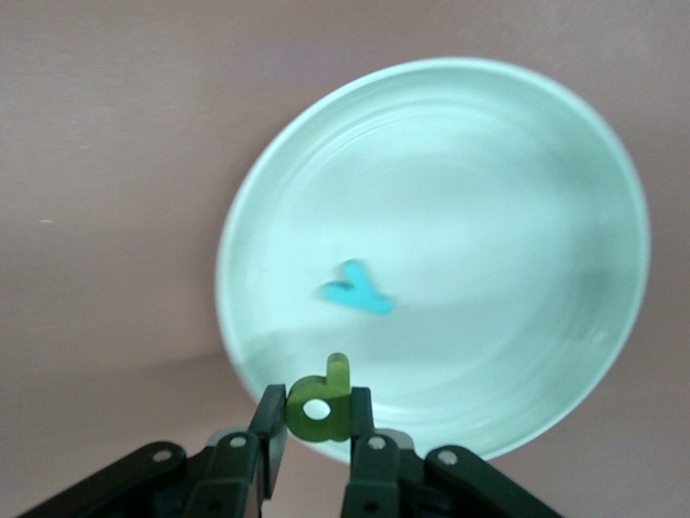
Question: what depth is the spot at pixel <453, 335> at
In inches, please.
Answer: 8.7 in

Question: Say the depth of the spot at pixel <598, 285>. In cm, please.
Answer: 20.7 cm

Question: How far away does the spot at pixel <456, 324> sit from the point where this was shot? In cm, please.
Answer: 22.0 cm

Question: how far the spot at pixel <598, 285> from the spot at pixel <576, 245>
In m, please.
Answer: 0.023 m

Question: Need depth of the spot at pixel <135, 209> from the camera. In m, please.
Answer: 0.194 m

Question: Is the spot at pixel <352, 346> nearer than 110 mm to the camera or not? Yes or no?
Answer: no

